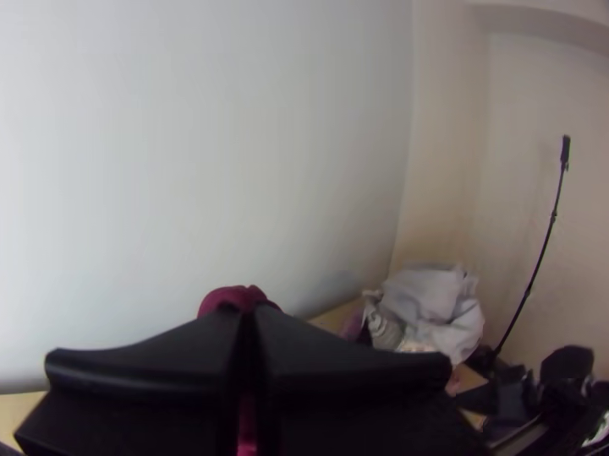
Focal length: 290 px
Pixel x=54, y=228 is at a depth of 0.372 meters.
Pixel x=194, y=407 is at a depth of 0.035 meters.
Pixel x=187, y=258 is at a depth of 0.564 meters.
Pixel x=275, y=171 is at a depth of 0.636 meters.
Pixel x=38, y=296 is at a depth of 0.373 meters.
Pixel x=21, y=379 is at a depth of 0.358 meters.
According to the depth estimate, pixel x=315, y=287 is 0.850 meters from the camera.
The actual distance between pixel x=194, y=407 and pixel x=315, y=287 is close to 0.829 meters.
